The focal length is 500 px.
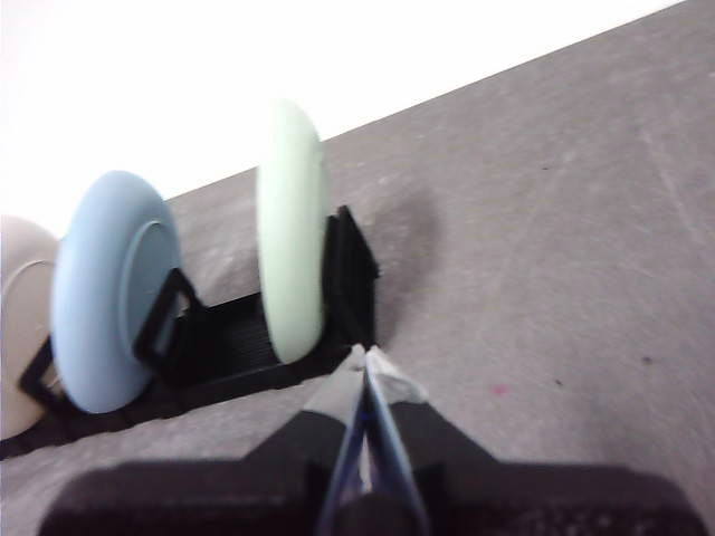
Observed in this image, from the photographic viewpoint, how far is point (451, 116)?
26.01 inches

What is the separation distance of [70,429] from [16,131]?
560 mm

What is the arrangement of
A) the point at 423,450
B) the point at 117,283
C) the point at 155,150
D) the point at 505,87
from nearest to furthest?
the point at 423,450 < the point at 117,283 < the point at 505,87 < the point at 155,150

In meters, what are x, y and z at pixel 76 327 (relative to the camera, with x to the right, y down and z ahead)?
(-0.186, 0.039, 0.326)

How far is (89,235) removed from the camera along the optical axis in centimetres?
33.4

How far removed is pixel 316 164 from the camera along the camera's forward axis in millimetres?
338

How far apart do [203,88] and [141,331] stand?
45.7 centimetres

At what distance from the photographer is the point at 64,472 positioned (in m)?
0.428

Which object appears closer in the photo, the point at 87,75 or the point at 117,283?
the point at 117,283

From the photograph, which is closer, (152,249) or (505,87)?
(152,249)

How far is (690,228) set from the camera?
36.6cm

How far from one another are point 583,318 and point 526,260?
77mm

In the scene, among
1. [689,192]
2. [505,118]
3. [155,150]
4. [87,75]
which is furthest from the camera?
[155,150]

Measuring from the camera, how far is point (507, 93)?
64.7cm

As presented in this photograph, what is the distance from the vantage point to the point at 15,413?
0.424 metres

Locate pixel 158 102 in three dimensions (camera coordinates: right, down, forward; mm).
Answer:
(-307, -243, 746)

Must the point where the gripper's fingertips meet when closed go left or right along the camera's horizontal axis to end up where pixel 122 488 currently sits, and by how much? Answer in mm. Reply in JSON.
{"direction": "left", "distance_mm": 26}

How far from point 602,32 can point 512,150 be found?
27.8cm

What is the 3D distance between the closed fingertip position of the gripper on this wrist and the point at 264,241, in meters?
0.168

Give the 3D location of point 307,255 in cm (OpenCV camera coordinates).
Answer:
(-3.6, -0.7, 30.8)

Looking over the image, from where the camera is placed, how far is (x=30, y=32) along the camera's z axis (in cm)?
68.9

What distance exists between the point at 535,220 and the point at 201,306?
1.062 ft

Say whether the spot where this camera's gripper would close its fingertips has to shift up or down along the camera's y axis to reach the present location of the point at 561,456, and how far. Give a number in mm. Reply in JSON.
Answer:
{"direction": "down", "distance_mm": 80}

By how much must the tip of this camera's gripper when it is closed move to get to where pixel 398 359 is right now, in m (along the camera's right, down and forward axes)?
(0.024, 0.044, 0.247)

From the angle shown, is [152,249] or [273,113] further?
[152,249]

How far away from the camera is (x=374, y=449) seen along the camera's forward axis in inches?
4.25

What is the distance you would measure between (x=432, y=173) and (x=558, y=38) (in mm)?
296
